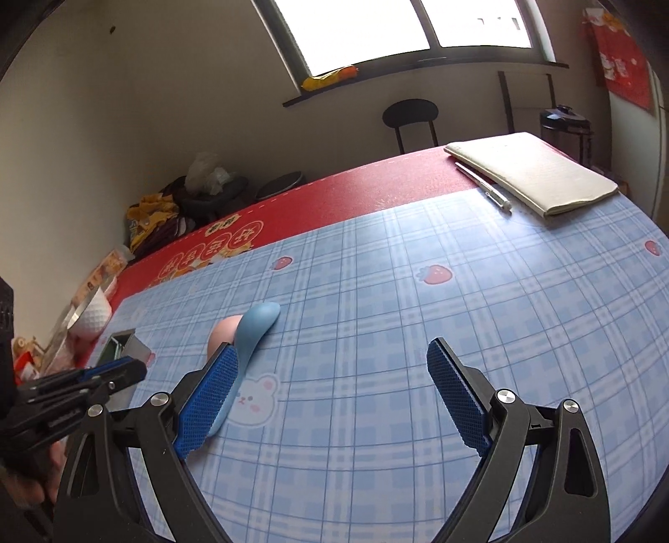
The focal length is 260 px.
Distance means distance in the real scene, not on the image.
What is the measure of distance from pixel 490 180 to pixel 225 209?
1.179m

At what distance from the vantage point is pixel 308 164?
3.714 feet

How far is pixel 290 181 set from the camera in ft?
3.457

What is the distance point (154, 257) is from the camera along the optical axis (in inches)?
24.13

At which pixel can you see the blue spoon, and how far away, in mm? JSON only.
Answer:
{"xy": [254, 330], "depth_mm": 215}

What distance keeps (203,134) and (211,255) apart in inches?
39.81

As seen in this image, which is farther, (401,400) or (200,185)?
(200,185)

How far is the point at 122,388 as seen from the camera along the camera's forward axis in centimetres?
12.9

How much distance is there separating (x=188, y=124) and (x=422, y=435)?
145.4 centimetres

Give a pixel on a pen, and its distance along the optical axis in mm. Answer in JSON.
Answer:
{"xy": [484, 187], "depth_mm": 258}

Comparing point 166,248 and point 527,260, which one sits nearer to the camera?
point 527,260

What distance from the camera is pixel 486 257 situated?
0.194 metres

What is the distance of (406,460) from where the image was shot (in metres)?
0.111

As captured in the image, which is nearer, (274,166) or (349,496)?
(349,496)

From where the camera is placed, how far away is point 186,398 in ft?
0.230

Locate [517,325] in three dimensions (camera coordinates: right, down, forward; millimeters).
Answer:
(128, 33, 140)

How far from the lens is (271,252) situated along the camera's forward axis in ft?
1.105

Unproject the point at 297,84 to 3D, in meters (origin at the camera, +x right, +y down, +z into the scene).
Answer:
(-0.144, -0.865, 0.915)

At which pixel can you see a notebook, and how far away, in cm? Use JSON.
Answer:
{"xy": [530, 175], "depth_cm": 23.4}

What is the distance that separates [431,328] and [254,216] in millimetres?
409
